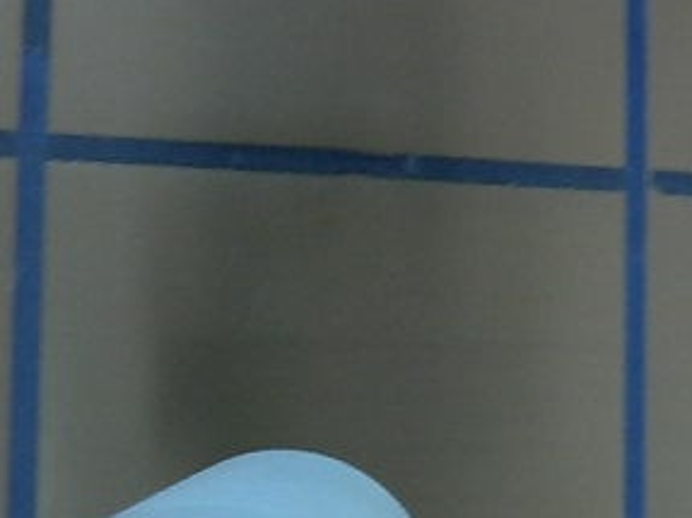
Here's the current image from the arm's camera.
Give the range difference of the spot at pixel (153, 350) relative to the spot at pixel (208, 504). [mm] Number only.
239
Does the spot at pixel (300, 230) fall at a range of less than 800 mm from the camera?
Yes
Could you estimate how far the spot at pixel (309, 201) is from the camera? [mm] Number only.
435
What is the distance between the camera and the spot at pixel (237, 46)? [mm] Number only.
437
